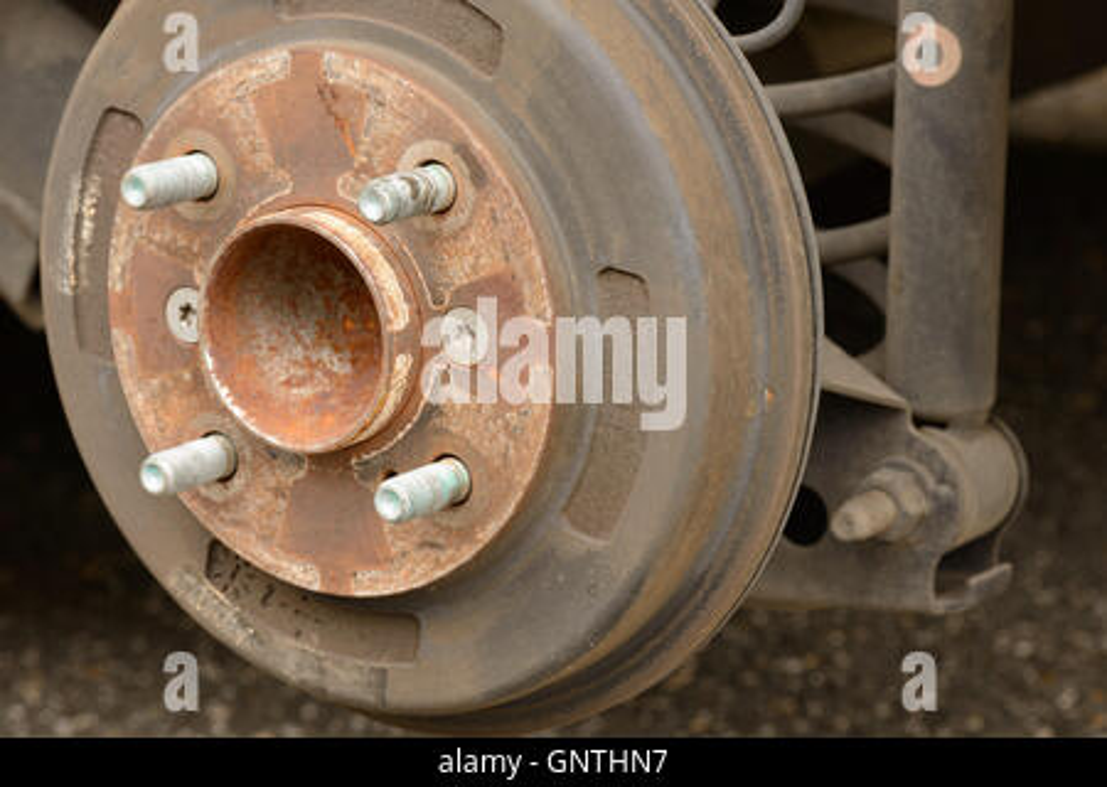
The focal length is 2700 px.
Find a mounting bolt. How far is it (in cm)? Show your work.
Location: (170, 183)
Endpoints: (124, 193), (217, 170)
Apparent size = √((217 - 124)² + (193 - 170)²) = 96 px
Actual size ≈ 2.5 cm
Depth = focal length · actual size / apparent size = 2700 · 2.5 / 96 = 70.3 cm
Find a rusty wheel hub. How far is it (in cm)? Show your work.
Location: (323, 318)
Endpoints: (279, 52), (372, 593)
Apparent size = √((372 - 279)² + (593 - 52)²) = 549 px
Actual size ≈ 14.4 cm
Depth = focal length · actual size / apparent size = 2700 · 14.4 / 549 = 70.8 cm
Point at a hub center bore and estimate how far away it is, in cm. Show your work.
Location: (308, 330)
Endpoints: (289, 210), (330, 451)
Apparent size = √((330 - 289)² + (451 - 210)²) = 244 px
Actual size ≈ 6.4 cm
Depth = focal length · actual size / apparent size = 2700 · 6.4 / 244 = 70.8 cm
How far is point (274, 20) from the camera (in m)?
0.722
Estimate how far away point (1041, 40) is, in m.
0.969
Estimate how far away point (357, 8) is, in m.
0.712
